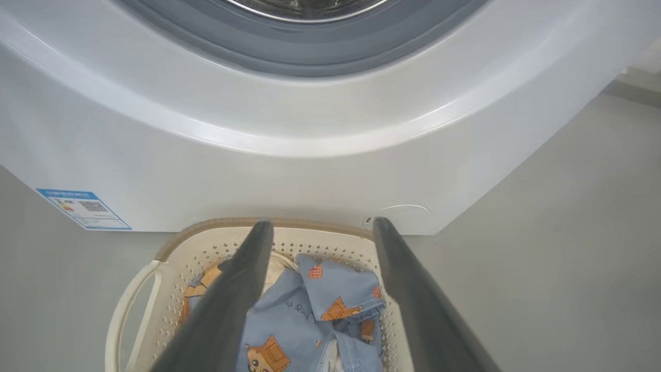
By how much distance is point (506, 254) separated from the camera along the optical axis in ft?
1.570

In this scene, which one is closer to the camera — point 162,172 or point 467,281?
point 162,172

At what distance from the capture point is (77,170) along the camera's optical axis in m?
0.253

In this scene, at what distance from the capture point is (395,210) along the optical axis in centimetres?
37.2

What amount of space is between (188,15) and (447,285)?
1.594 ft

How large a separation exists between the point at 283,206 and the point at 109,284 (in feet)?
0.891

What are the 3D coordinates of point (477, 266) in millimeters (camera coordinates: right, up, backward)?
(268, -157, -455)

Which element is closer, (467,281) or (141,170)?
(141,170)

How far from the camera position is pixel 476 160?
0.931ft

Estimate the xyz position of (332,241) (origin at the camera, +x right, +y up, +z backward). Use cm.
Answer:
(0.4, -7.8, -32.2)

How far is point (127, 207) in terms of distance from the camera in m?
0.321

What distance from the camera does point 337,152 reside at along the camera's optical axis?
0.264m

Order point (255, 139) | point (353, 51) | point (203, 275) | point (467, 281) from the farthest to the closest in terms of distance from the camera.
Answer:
point (467, 281) → point (203, 275) → point (255, 139) → point (353, 51)

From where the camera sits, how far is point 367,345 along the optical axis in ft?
0.873

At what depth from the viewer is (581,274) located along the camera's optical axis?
0.482m

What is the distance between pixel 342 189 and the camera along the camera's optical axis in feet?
1.037

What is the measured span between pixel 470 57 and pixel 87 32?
0.275 meters

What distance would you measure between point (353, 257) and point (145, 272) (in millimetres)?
231

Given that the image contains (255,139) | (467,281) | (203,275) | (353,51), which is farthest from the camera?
(467,281)

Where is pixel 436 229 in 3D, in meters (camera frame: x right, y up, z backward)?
(0.189, -0.089, -0.447)

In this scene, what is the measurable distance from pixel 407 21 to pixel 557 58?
12.0 centimetres

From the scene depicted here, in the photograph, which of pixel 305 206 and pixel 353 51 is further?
pixel 305 206

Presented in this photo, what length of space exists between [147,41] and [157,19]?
19mm
